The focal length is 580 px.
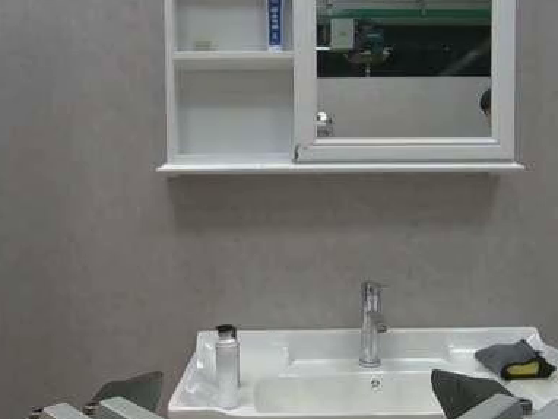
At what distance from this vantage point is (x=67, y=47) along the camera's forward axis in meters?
1.334

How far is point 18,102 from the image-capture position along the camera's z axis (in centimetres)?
133.0

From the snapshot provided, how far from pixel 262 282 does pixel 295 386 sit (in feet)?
0.851

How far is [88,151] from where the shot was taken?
1.334 meters

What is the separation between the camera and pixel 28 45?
133.2cm

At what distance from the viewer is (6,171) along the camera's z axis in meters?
1.328

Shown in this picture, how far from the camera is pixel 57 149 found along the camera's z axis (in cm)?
133.2

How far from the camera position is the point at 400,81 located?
1.276 m

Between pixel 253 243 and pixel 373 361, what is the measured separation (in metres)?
0.384

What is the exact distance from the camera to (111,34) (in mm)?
1337

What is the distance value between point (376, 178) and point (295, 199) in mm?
194

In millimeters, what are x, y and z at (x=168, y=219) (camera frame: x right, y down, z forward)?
(-258, 26, 1338)

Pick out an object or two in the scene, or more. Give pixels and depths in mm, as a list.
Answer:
- towel [514,359]: 1176 mm
- bottle [227,362]: 982 mm

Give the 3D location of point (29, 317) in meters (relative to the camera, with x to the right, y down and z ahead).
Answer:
(-0.589, 0.256, 1.327)

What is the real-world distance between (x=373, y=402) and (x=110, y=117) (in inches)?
34.31

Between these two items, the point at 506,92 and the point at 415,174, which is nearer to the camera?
the point at 506,92

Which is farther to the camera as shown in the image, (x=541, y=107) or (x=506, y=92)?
(x=541, y=107)
